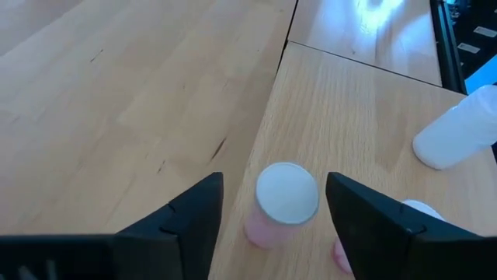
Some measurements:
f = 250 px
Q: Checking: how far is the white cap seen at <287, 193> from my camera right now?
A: It's 102 millimetres away.
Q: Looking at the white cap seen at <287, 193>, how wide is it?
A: Somewhere near 26 millimetres.
